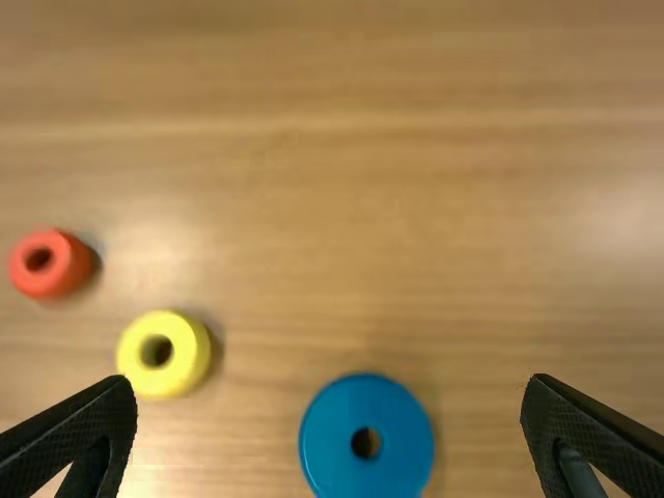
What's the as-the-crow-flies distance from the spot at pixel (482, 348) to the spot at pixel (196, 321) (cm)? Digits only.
16.6
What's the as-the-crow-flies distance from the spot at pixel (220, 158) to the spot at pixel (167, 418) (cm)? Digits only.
16.8
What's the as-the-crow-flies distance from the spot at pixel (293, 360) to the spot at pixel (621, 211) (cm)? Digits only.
22.6
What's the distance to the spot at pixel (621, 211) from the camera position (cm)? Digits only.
25.4
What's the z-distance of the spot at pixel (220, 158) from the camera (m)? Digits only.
0.279
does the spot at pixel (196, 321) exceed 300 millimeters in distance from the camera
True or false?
False.
